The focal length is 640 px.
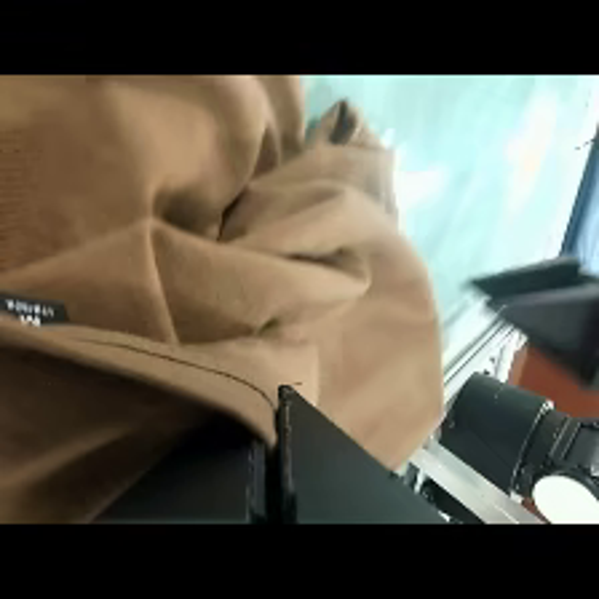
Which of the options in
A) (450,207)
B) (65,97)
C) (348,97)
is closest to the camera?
(65,97)

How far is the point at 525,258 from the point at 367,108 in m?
0.45

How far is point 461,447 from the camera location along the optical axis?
611 mm

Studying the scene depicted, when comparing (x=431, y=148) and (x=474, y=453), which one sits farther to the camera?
(x=474, y=453)

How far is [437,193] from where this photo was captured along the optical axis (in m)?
0.43

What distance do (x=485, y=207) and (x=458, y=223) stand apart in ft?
0.19

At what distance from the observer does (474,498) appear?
0.48 metres

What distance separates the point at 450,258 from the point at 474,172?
6.7 cm

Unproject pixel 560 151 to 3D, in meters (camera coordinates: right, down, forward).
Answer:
(0.297, -0.168, 0.680)

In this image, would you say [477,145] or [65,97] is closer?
[65,97]

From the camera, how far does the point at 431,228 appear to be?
1.473 feet

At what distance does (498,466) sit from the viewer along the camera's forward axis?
57.1 centimetres

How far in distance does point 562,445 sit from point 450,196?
0.24 metres

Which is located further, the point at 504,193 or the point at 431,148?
the point at 504,193

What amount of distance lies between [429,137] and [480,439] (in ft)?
1.04

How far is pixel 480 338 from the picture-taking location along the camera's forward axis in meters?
0.66

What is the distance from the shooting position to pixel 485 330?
0.67 meters

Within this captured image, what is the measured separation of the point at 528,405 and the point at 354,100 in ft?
1.23

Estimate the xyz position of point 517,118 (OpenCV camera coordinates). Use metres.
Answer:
(0.194, -0.156, 0.523)

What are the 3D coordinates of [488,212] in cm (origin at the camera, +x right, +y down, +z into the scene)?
(17.6, -8.2, 54.3)

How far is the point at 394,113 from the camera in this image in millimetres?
347

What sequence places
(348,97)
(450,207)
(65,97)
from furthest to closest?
(450,207)
(348,97)
(65,97)

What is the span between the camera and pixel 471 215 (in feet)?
1.67
